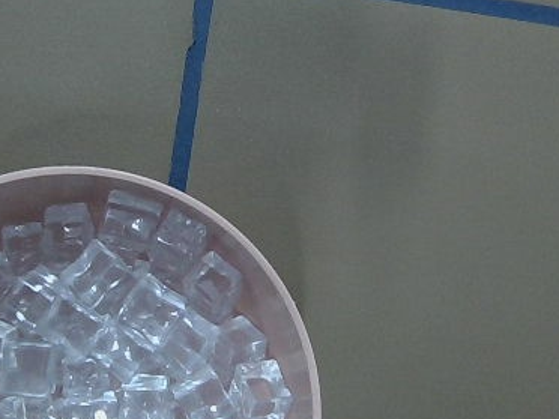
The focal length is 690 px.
**Question:** What depth would a depth sensor at the camera report for the spot at pixel x=224, y=123? Roughly is fine.
**Answer:** approx. 15 inches

**Question:** Please report the distance between the lens and the spot at pixel x=221, y=143. Roughly is fine.
**Answer:** approx. 15 inches

**Question:** Looking at this photo, is the spot at pixel x=138, y=212 farther from the camera than the spot at pixel x=400, y=5? (yes/no)
**Answer:** no

